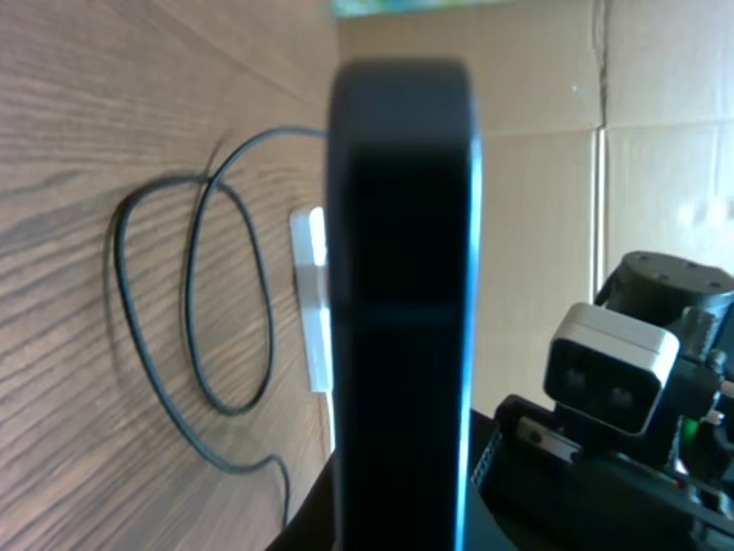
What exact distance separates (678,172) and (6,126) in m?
0.926

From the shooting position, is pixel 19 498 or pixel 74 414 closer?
pixel 19 498

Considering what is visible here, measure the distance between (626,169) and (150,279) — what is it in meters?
0.815

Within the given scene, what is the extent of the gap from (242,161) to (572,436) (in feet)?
1.063

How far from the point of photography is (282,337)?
1.584ft

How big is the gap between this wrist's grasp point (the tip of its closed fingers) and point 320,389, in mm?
490

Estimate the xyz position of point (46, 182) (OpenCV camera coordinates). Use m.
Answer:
(-0.131, -0.038, 0.212)

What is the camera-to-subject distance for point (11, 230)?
19.5 centimetres

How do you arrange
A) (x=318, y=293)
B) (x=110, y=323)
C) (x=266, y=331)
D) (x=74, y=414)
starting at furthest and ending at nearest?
(x=318, y=293) → (x=266, y=331) → (x=110, y=323) → (x=74, y=414)

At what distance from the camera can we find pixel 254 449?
1.322ft

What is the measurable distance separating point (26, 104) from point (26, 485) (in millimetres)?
147

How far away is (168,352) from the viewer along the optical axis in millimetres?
293

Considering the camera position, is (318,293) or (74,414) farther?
(318,293)

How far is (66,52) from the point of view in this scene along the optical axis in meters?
0.229

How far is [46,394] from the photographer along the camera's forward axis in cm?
20.5

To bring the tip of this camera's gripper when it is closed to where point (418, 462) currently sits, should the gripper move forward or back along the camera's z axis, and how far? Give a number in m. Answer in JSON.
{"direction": "back", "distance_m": 0.035}

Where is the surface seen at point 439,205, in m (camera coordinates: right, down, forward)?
(0.007, -0.007, 0.049)

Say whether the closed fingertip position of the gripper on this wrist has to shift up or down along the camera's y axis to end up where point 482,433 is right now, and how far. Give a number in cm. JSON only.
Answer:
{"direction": "down", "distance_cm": 3.5}

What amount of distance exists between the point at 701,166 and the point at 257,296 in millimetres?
795

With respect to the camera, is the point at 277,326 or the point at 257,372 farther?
the point at 277,326

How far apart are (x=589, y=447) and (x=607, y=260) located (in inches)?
29.58

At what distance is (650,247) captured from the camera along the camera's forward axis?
2.811ft

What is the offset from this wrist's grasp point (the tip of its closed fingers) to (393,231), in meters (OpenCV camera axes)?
(-0.003, -0.038, -0.045)

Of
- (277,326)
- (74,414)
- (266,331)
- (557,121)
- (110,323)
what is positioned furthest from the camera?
(557,121)

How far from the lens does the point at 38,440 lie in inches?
7.90

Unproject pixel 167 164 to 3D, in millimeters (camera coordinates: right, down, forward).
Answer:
(-118, -66, 303)

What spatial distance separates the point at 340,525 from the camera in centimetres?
6.3
